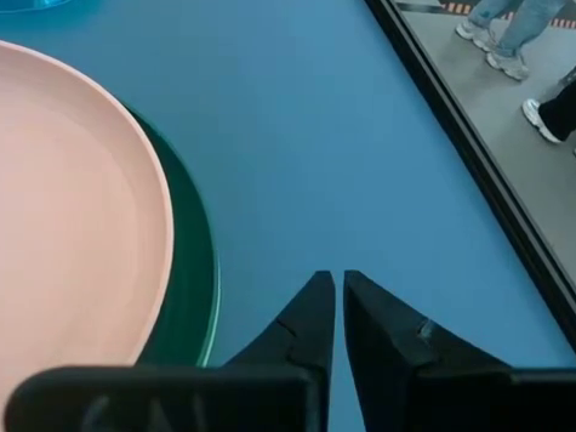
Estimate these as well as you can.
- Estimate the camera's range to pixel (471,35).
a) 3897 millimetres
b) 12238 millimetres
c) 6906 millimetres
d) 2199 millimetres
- d) 2199 millimetres
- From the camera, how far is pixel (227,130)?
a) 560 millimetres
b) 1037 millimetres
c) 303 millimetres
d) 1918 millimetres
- c) 303 millimetres
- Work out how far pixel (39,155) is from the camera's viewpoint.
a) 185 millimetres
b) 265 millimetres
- a) 185 millimetres
